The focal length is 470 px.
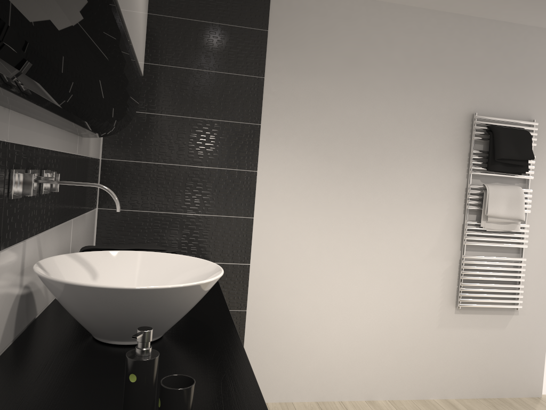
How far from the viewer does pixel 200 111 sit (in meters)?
2.75

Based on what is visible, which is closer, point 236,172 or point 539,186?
point 236,172

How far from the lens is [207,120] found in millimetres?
2761

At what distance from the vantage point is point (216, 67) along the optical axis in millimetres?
2762

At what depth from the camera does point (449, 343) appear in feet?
10.3

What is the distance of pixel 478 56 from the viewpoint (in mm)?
3104

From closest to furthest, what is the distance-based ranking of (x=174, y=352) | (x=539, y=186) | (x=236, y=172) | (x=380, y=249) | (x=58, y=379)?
(x=58, y=379) → (x=174, y=352) → (x=236, y=172) → (x=380, y=249) → (x=539, y=186)

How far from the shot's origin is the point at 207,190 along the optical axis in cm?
277

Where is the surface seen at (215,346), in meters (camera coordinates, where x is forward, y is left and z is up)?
(1.43, 0.17, -0.47)

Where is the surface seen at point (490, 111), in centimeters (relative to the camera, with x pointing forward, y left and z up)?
(314, -144, 52)

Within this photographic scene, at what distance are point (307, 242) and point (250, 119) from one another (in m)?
0.83

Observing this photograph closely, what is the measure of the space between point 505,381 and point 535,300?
0.59 meters

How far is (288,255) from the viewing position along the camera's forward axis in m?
2.89

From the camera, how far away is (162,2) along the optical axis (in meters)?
2.69

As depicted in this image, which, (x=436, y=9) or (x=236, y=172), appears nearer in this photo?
(x=236, y=172)

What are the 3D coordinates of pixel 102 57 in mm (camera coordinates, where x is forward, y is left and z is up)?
(1091, 394, 303)

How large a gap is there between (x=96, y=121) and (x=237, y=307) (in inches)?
62.7

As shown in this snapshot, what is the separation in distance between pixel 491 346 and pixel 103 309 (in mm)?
2842

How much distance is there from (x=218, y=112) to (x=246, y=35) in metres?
0.49

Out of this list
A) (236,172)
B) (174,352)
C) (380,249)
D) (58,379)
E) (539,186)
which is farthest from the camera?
(539,186)

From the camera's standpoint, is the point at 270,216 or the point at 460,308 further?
the point at 460,308

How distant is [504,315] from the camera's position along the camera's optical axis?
10.5 feet

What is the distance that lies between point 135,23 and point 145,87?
1.25 m
